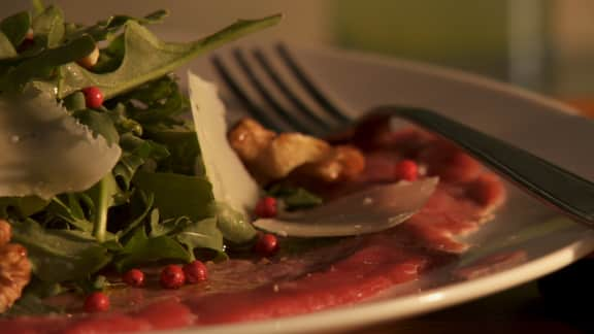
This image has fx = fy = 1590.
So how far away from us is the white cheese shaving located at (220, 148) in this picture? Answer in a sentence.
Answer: That's 418 mm.
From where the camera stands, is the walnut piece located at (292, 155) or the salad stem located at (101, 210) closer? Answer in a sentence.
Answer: The salad stem is the nearer one.
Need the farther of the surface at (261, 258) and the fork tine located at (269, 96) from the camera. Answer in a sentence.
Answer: It would be the fork tine located at (269, 96).
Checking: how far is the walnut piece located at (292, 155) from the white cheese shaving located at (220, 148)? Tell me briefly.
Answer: 36 mm or so.
